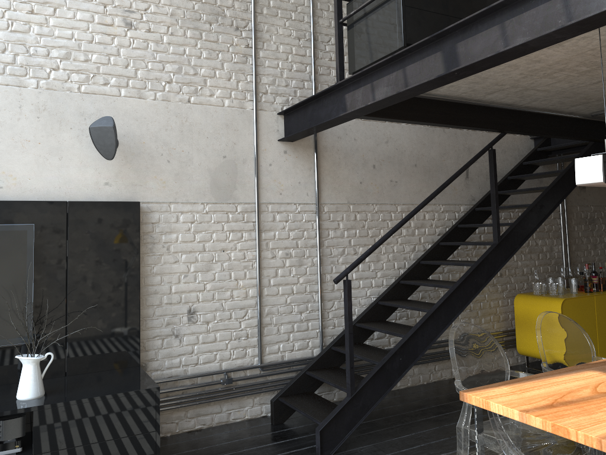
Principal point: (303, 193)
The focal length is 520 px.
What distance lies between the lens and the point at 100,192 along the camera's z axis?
12.4 ft

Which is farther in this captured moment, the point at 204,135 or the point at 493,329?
the point at 493,329

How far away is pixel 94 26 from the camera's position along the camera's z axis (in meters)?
3.85

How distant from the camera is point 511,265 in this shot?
5701mm

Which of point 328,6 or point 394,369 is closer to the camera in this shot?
point 394,369

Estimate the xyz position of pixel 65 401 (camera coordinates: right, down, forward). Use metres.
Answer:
(-1.33, 1.17, 2.94)

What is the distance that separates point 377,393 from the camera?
367 centimetres

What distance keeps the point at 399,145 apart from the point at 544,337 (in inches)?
97.5

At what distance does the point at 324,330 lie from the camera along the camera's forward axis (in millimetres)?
4549

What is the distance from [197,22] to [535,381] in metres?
3.48

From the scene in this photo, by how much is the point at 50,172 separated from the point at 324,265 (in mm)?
2308

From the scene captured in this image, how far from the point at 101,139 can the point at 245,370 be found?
2094 millimetres

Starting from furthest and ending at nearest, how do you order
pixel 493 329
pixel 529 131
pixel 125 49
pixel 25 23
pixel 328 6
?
1. pixel 493 329
2. pixel 328 6
3. pixel 529 131
4. pixel 125 49
5. pixel 25 23

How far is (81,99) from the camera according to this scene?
148 inches

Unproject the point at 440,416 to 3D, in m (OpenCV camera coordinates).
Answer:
(1.08, 1.75, 4.12)

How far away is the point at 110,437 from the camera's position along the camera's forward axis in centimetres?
303

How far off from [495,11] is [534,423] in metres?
1.82

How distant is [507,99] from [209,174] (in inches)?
96.1

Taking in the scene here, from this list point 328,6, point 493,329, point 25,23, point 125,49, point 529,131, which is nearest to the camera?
point 25,23

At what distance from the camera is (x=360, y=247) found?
4805mm

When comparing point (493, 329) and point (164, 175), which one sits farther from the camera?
point (493, 329)

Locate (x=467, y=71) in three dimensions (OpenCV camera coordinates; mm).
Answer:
(840, -621, 2668)

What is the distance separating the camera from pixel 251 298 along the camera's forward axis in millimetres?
4262
